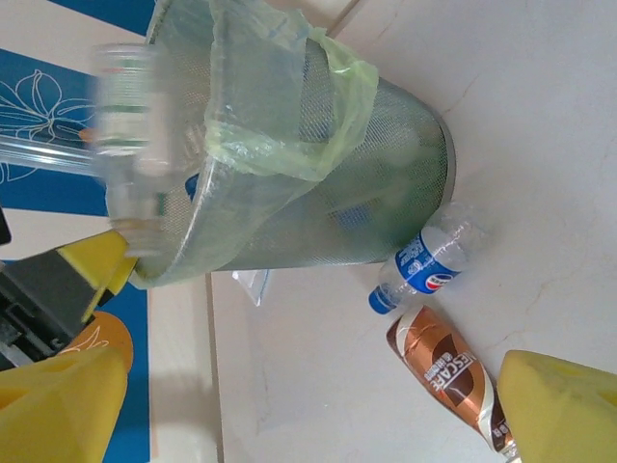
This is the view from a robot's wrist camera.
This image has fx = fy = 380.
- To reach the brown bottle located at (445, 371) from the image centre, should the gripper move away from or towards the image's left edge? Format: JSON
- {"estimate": "away from"}
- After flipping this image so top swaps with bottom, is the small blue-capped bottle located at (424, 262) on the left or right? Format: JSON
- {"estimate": "right"}
